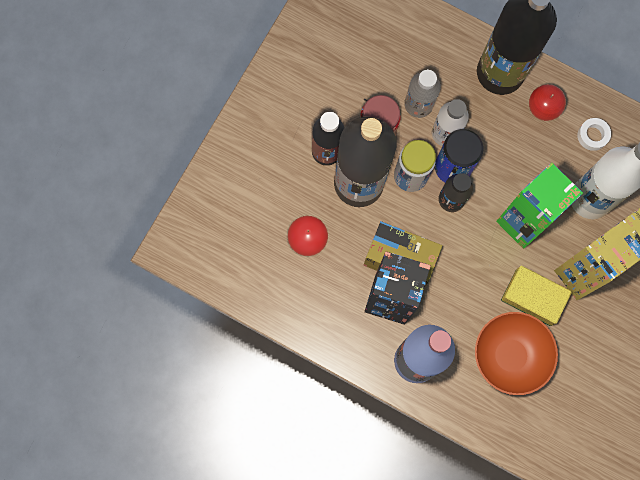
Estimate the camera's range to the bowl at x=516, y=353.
Its depth is about 1.77 meters.
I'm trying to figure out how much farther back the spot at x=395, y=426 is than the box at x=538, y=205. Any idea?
Something like 0.73 meters.
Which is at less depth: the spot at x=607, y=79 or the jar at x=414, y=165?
The jar at x=414, y=165.
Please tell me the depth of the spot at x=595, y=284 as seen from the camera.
That's 1.67 meters.
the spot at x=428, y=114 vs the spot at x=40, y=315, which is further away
The spot at x=40, y=315, it's more distant.
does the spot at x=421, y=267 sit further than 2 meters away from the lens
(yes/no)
no
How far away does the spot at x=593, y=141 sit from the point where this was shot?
Roughly 1.84 meters.
